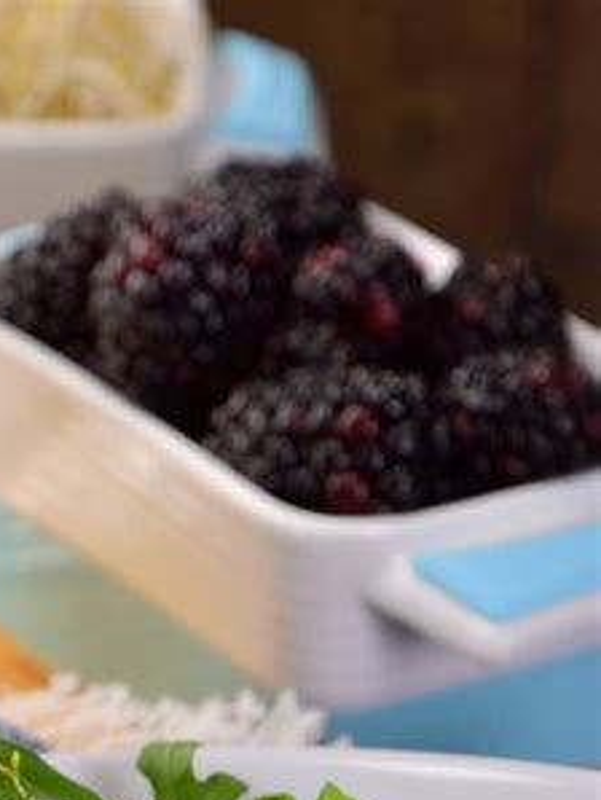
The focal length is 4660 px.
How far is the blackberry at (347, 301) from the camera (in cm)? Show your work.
Edge pixels: (267, 347), (424, 346)
True size: about 2.9 cm
Size in the image = sqrt((424 - 267)^2 + (347 - 346)^2) = 157 px
Distance from the camera = focal length * true size / size in the image = 4660 * 2.9 / 157 = 86.1 cm
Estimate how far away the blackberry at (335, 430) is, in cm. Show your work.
Edge pixels: (204, 439), (435, 441)
True size: about 4.0 cm
Size in the image = sqrt((435 - 204)^2 + (441 - 439)^2) = 231 px
Distance from the camera = focal length * true size / size in the image = 4660 * 4.0 / 231 = 80.7 cm
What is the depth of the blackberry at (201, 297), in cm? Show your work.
Edge pixels: (256, 214), (130, 400)
True size: about 4.1 cm
Size in the image = sqrt((256 - 130)^2 + (400 - 214)^2) = 225 px
Distance from the camera = focal length * true size / size in the image = 4660 * 4.1 / 225 = 84.9 cm
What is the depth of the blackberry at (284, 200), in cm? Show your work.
Edge pixels: (206, 176), (362, 226)
True size: about 3.1 cm
Size in the image = sqrt((362 - 206)^2 + (226 - 176)^2) = 164 px
Distance from the camera = focal length * true size / size in the image = 4660 * 3.1 / 164 = 88.1 cm
